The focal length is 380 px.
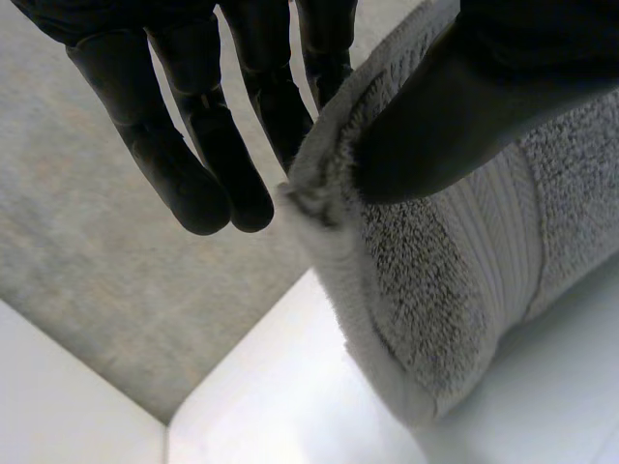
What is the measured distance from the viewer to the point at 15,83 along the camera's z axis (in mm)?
552

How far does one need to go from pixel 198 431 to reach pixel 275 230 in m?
0.34

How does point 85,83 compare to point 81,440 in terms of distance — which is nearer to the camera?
point 81,440

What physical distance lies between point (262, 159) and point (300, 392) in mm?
407

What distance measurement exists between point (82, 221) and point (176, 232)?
14.1 cm

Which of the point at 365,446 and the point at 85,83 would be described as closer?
the point at 365,446

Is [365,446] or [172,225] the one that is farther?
[172,225]

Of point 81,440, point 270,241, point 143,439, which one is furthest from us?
point 270,241

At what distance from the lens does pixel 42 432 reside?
1.388 feet

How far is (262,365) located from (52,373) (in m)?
0.29

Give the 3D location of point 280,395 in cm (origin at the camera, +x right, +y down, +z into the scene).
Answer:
(-3.6, 19.1, 44.9)

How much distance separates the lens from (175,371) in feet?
2.12

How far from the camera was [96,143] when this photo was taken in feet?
1.93

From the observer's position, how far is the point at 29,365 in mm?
495

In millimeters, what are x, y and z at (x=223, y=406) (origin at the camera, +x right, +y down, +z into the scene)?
(-121, 240, 528)

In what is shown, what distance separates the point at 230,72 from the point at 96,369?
540 millimetres

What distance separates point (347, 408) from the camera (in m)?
0.35

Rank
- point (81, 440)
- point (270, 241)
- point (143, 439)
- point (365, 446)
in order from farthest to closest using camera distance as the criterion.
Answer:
point (270, 241)
point (143, 439)
point (81, 440)
point (365, 446)

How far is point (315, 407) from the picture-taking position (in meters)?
0.39

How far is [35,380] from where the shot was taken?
481 mm

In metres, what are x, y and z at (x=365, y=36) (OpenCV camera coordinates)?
(0.106, -0.386, 0.731)

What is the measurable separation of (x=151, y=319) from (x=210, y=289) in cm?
10.6

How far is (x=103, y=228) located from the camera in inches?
23.63
